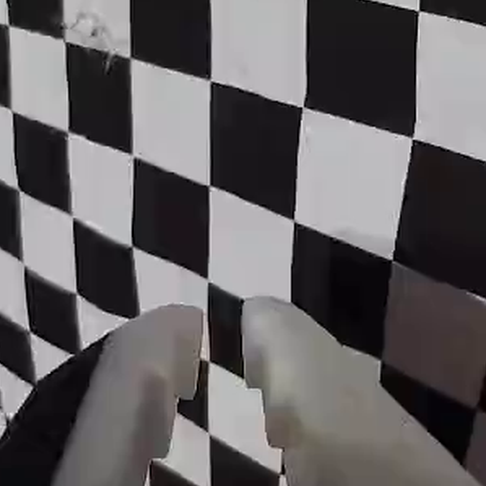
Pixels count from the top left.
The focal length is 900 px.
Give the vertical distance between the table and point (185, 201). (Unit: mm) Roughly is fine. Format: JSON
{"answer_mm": 0}
